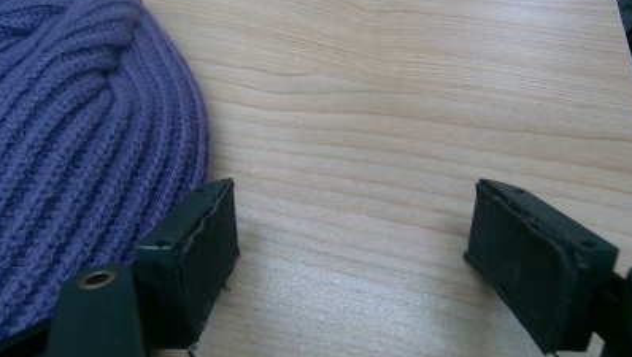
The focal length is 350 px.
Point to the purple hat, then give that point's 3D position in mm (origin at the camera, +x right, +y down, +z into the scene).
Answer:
(73, 140), at (-79, -12, 113)

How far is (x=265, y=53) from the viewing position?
0.149 metres

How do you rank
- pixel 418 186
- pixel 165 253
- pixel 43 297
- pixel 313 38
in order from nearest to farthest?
pixel 165 253
pixel 43 297
pixel 418 186
pixel 313 38

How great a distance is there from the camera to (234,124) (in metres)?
0.130

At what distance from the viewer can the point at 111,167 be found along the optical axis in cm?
11.2

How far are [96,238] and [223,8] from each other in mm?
123

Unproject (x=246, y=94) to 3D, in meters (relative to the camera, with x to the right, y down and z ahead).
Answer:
(-0.027, -0.033, 0.138)

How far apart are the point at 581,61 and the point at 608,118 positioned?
0.031m

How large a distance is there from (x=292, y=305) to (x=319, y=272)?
1.2 cm

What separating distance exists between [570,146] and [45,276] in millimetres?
167

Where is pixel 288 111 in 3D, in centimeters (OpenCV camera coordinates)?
(-1.1, -2.6, 13.3)

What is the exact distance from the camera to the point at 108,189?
10.9 centimetres

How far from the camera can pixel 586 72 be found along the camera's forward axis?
140 millimetres

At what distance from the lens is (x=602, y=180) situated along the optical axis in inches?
4.57

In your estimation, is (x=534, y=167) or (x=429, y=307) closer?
(x=429, y=307)

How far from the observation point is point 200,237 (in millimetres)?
72

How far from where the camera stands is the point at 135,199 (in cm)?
10.3

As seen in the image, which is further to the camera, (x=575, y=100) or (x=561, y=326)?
(x=575, y=100)
